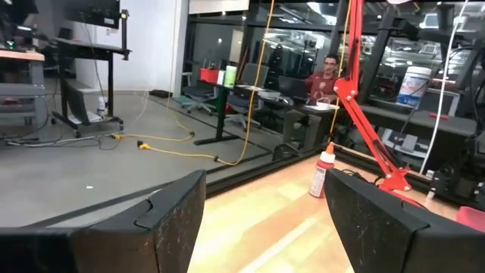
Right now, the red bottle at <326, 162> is 41.7cm from the gripper tips.
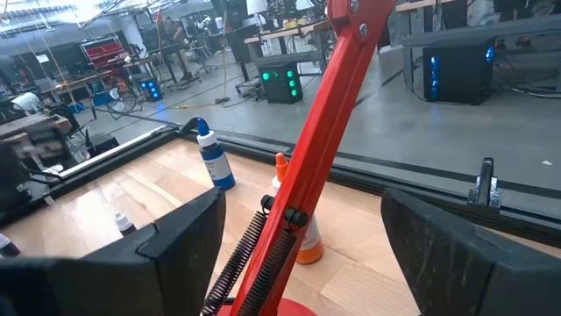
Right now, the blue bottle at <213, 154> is 34.2cm from the gripper tips.
